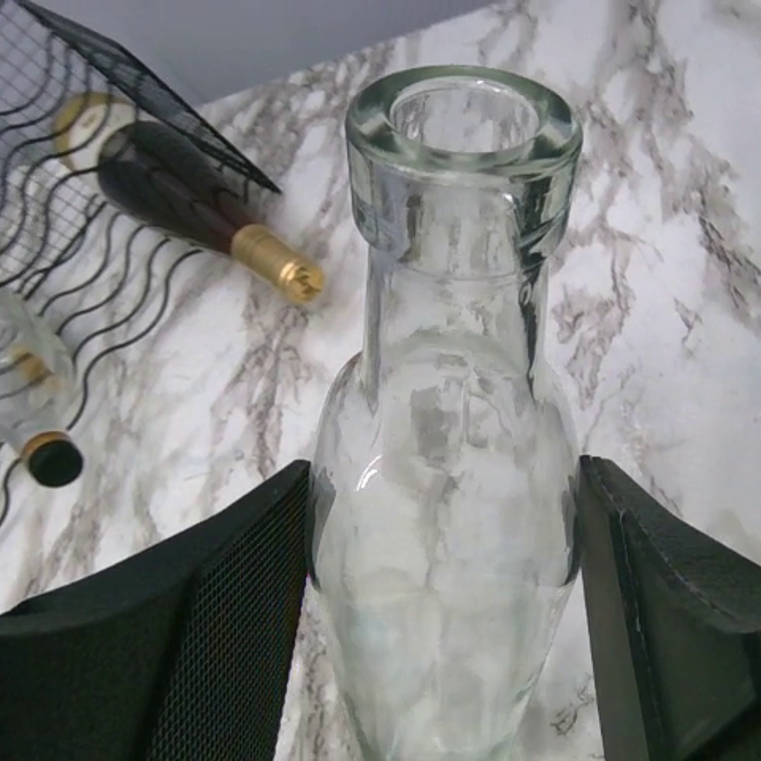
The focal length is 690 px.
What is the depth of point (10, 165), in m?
0.719
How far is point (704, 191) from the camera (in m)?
0.376
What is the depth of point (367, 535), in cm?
11.3
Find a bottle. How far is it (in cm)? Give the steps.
Pixel: (159, 181)
Opposite edges: (171, 231), (210, 165)
Apparent size = sqrt((210 - 171)^2 + (231 - 165)^2) = 77 px
Physical size ≈ 5.3 cm
Distance from the camera = focal length * physical size / apparent size = 690 * 5.3 / 77 = 47.5 cm
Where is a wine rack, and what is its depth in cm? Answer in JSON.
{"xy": [32, 222], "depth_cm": 65.4}
